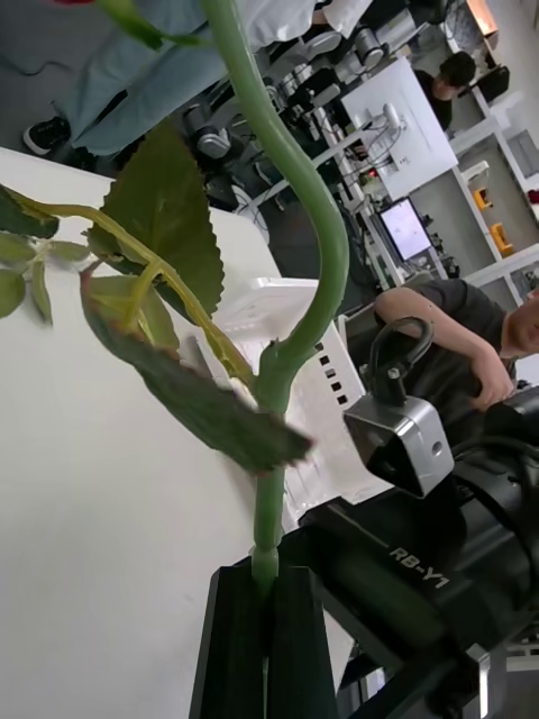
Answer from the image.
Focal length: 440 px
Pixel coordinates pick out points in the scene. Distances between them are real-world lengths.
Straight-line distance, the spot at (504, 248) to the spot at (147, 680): 536.1 cm.
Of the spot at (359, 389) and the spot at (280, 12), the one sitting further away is the spot at (280, 12).
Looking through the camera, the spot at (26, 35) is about 171.6 cm away.
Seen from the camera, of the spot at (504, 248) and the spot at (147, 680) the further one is the spot at (504, 248).
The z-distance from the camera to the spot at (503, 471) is 23.3 cm.
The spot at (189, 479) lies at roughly 47.7 cm from the camera.
